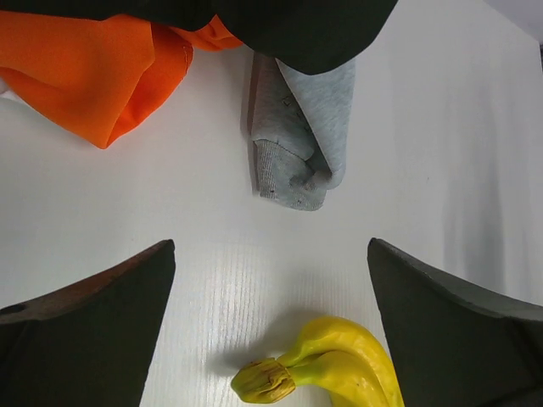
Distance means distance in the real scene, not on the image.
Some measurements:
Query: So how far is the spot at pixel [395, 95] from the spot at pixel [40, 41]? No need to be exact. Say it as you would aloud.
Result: Forty-one centimetres.
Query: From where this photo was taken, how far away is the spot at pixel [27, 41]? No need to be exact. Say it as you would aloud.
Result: Eighteen centimetres.
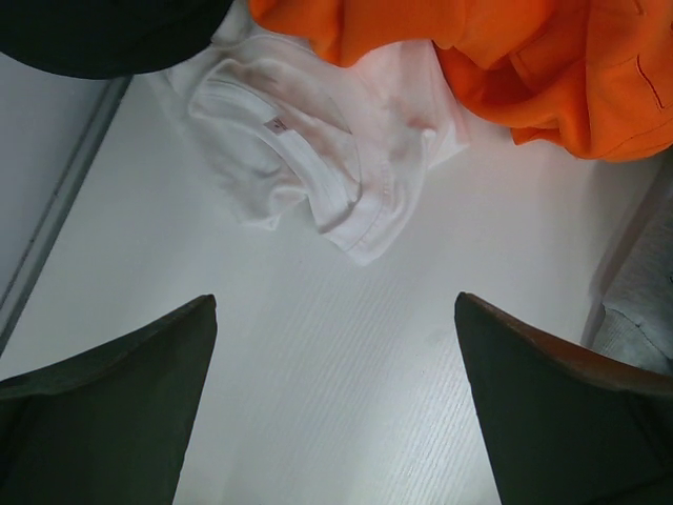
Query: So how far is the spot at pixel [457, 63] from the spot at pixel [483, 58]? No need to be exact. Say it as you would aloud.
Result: Three centimetres.
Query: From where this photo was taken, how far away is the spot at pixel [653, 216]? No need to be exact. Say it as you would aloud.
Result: Thirty-two centimetres.
